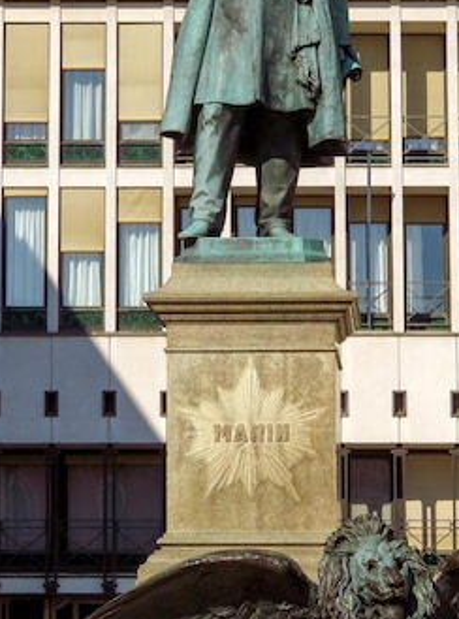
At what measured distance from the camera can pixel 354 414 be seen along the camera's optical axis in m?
53.8

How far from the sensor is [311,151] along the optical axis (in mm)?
17277

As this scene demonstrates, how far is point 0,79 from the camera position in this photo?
2184 inches

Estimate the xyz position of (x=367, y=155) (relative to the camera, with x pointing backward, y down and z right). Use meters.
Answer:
(-55.02, -3.52, 3.16)

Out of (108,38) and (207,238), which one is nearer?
(207,238)

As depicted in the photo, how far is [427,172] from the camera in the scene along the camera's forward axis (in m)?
55.3

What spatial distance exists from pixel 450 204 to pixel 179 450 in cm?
3961

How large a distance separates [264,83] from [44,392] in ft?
124

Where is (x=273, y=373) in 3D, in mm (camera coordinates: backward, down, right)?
(-15927, 422, 292)

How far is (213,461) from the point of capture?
15.8 m

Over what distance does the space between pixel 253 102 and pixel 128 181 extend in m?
38.7

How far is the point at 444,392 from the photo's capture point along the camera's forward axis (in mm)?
53950

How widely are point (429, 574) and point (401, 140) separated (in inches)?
1626

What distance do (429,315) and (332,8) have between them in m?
38.6

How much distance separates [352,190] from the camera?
55.5 metres

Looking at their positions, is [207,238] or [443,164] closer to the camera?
[207,238]

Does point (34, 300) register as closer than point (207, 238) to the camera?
No

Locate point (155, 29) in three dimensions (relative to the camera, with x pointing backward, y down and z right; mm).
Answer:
(-55467, -6455, -1712)

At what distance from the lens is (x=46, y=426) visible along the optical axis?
5403 cm

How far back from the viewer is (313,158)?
57.5 feet

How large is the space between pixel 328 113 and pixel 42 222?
38.8 metres
